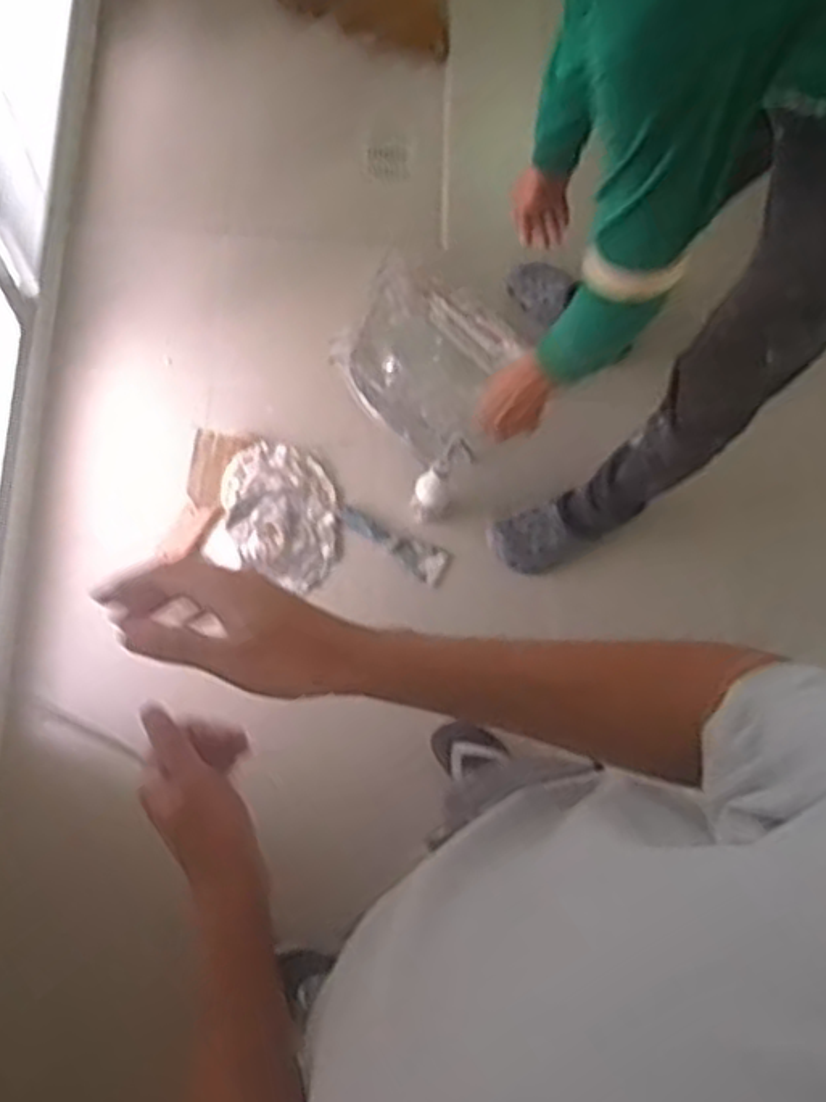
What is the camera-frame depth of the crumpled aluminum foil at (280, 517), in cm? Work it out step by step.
Edge pixels: (281, 442), (282, 587)
Real span across the line of sight ~ 24.5 cm
Apparent span = sqrt((282 - 281)**2 + (587 - 442)**2) = 145 px
Focal length ~ 980 px
Depth = focal length * real span / apparent span = 980 * 24.5 / 145 = 165.6 cm
